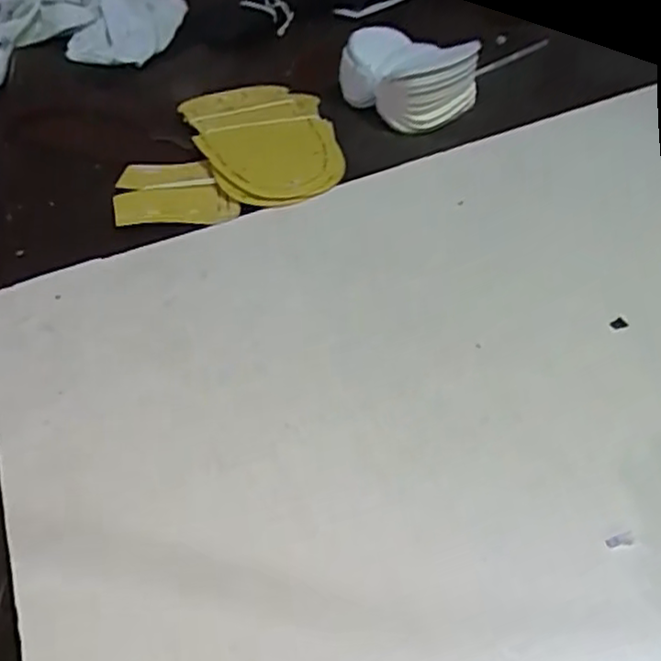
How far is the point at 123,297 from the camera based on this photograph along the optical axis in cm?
40.3

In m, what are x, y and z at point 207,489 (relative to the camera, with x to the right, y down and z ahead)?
(-0.054, 0.070, 0.300)

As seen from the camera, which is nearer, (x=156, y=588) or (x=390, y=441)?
(x=156, y=588)

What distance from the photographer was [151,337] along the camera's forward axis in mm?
372

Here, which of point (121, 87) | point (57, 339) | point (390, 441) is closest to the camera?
point (390, 441)

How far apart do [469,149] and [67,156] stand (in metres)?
0.33

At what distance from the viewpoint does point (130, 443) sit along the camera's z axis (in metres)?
0.32

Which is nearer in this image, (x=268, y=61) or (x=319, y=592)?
(x=319, y=592)

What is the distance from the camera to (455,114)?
0.55 meters

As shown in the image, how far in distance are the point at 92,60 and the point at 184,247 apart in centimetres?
44.2

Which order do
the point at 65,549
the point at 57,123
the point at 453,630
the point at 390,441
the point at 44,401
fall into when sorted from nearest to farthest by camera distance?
the point at 453,630
the point at 65,549
the point at 390,441
the point at 44,401
the point at 57,123

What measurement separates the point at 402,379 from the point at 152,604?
0.16 m

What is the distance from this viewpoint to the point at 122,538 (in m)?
0.29

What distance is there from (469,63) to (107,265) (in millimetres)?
329

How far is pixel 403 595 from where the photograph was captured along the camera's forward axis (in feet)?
0.86

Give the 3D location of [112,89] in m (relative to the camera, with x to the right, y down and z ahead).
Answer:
(-0.209, -0.231, 0.653)

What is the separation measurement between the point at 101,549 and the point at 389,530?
0.12 m

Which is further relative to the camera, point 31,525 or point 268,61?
point 268,61

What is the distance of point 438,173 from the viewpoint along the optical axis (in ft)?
1.56

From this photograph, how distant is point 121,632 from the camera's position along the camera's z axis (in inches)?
10.05

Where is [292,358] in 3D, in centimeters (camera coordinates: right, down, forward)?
(-2.0, 1.5, 35.4)

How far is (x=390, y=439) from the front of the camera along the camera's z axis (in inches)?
12.49

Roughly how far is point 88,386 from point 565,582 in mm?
245
